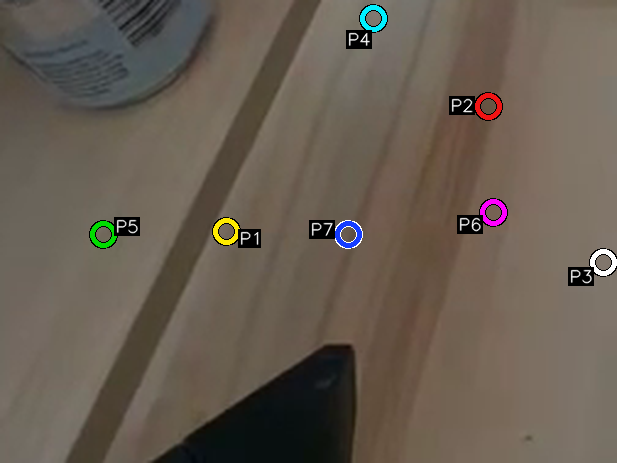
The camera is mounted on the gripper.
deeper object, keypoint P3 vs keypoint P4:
Keypoint P4.
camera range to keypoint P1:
0.399 m.
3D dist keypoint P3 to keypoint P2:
0.105 m.
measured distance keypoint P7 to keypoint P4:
0.140 m.
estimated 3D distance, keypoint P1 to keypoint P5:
0.185 m.
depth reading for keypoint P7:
0.370 m.
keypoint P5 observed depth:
0.213 m.
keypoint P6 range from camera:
0.347 m.
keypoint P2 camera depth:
0.379 m.
